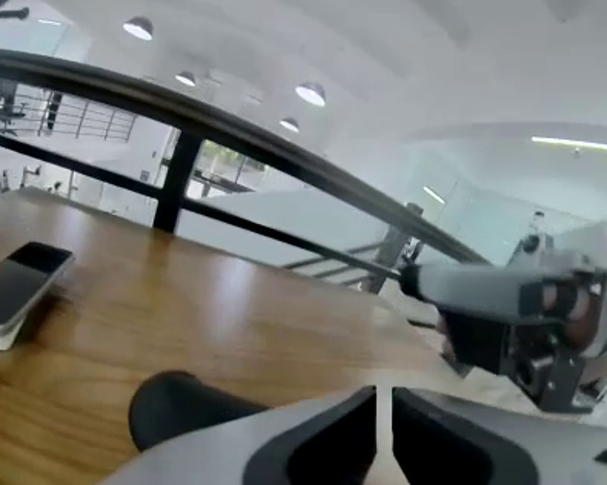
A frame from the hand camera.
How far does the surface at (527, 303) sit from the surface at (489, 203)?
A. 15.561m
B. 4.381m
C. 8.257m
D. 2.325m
B
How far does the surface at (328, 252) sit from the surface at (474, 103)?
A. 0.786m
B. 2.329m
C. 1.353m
B
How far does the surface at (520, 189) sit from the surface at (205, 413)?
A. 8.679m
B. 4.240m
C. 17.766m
B
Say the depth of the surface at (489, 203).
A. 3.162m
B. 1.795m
A
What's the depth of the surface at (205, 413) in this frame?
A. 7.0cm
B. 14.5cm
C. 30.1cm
B
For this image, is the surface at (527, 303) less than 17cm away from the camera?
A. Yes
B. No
A
